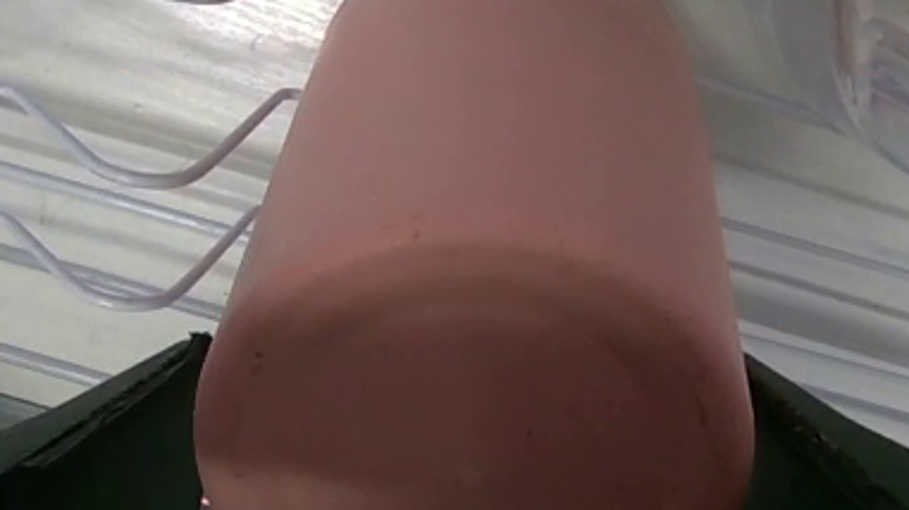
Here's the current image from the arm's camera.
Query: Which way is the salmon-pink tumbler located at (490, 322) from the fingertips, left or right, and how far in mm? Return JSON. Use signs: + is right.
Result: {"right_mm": 6}
